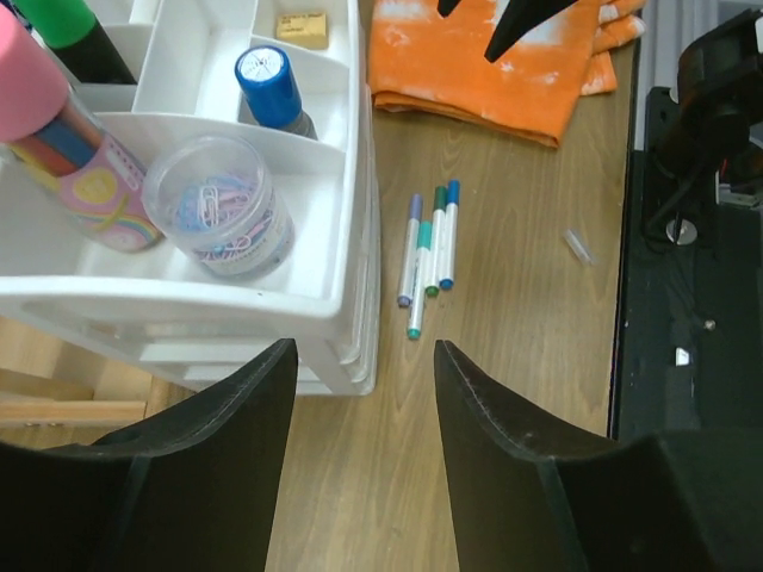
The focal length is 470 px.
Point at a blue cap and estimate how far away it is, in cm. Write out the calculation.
Location: (264, 68)
Edge pixels: (246, 96), (293, 76)
Apparent size = sqrt((293 - 246)**2 + (96 - 76)**2) = 51 px
Actual size ~ 2.6 cm
Distance from the camera = focal length * actual size / apparent size = 470 * 2.6 / 51 = 24.0 cm
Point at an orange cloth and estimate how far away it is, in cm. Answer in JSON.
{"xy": [430, 66], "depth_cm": 52.7}
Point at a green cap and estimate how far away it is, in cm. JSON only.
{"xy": [62, 23], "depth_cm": 22.2}
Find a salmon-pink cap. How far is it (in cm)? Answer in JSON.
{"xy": [32, 84], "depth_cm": 16.9}
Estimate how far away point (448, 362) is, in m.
0.12
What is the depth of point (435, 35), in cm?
54.6
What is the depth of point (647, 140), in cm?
50.9
